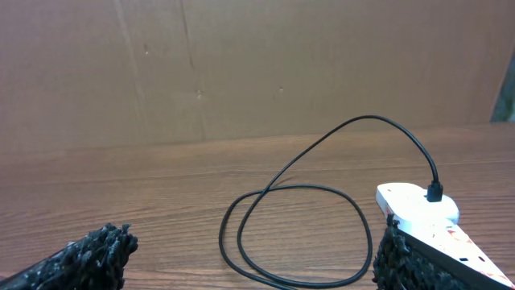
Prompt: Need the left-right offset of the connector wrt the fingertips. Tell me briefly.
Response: Best guess: 7.7 in right.

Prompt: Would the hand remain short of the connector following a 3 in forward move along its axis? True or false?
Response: True.

